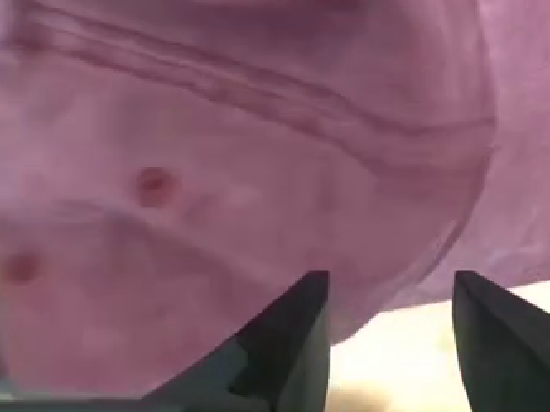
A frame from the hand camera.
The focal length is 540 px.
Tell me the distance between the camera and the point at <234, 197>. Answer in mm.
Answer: About 187 millimeters.
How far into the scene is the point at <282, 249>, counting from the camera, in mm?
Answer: I'd say 191 millimeters.
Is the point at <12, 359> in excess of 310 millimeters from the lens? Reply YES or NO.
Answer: NO
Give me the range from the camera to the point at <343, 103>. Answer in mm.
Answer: Around 166 millimeters.
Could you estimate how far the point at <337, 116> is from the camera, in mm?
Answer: 169 millimeters from the camera.
